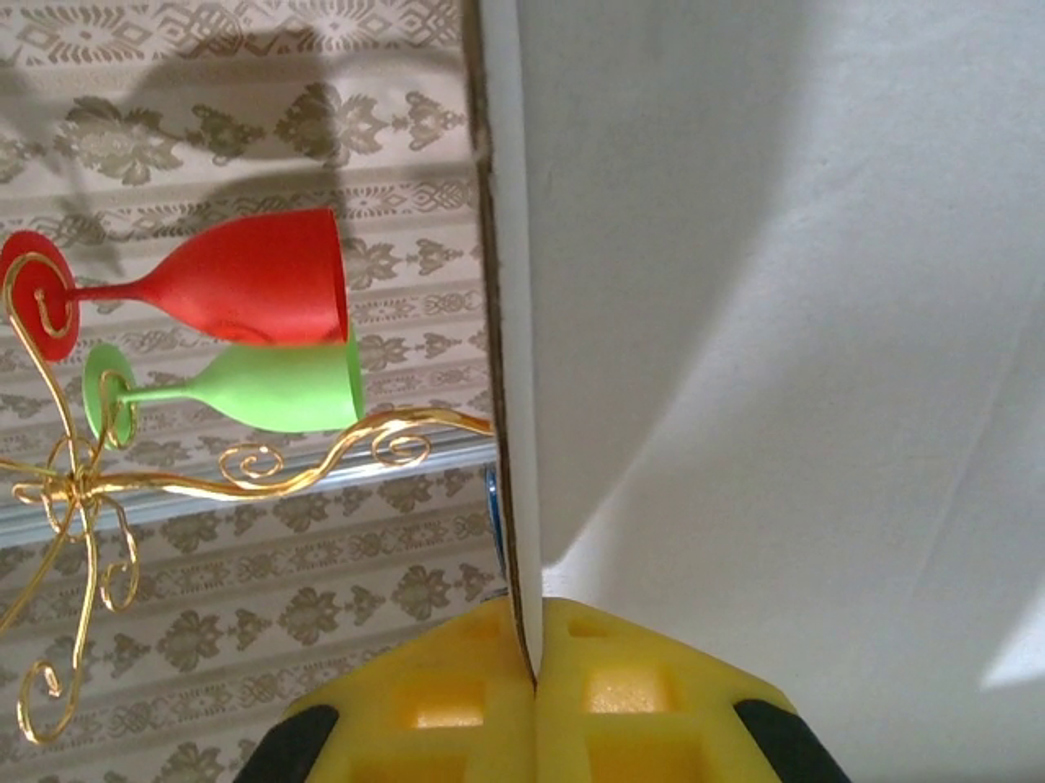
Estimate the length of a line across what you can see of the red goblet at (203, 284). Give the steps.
Real size ≈ 16.9 cm
Edge pixels: (12, 300), (341, 274)
Size in pixels = √((341 − 12)² + (300 − 274)²) = 330 px
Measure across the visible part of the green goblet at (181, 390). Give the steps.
Real size ≈ 17.4 cm
Edge pixels: (84, 396), (362, 381)
Size in pixels = √((362 − 84)² + (396 − 381)²) = 278 px
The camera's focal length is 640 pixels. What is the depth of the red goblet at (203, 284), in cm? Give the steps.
Depth = focal length × real size / size in pixels = 640 × 16.9 / 330 = 32.8 cm
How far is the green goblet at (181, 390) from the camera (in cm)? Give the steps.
Depth = focal length × real size / size in pixels = 640 × 17.4 / 278 = 40.1 cm
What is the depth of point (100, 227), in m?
0.459
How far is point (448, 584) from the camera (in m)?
0.797
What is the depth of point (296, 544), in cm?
80.3
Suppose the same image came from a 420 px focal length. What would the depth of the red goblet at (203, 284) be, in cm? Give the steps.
Depth = focal length × real size / size in pixels = 420 × 16.9 / 330 = 21.5 cm
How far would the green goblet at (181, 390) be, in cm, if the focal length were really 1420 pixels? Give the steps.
Depth = focal length × real size / size in pixels = 1420 × 17.4 / 278 = 88.9 cm
